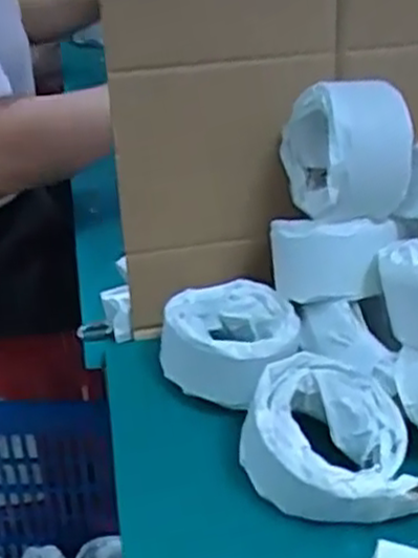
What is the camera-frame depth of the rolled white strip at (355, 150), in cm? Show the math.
Edge pixels: (344, 81), (344, 221)
True size across the line of sight ≈ 9.3 cm
Size in pixels = 221 - 81 = 140 px
Focal length ≈ 760 px
Distance = focal length × true size / size in pixels = 760 × 9.3 / 140 = 50.5 cm
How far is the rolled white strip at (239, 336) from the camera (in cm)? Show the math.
Edge pixels: (160, 344), (299, 344)
True size across the line of sight ≈ 9.6 cm
Size in pixels = 299 - 160 = 139 px
Distance = focal length × true size / size in pixels = 760 × 9.6 / 139 = 52.5 cm
